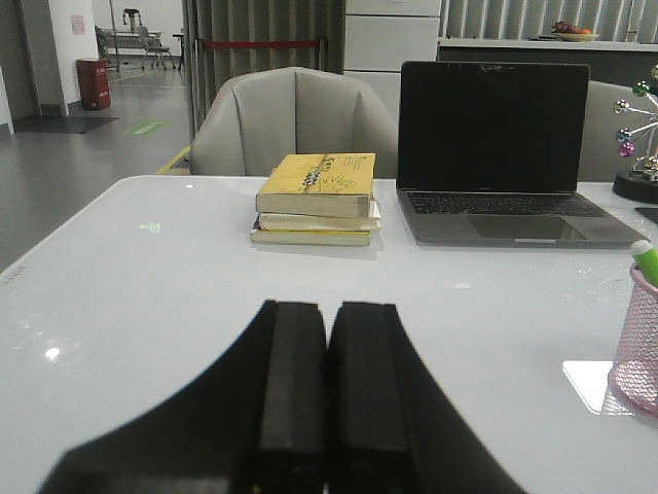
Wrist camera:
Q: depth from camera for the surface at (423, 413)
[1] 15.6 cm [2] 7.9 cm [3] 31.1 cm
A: 2
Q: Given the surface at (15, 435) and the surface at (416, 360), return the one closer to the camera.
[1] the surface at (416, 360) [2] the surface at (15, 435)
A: 1
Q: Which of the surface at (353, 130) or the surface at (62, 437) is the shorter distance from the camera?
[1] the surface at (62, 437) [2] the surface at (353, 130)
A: 1
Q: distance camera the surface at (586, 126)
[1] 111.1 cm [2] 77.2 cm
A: 1
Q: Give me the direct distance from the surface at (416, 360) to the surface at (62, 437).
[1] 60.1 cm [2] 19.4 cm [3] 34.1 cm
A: 3
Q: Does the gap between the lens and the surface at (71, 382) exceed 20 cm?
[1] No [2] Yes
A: 2
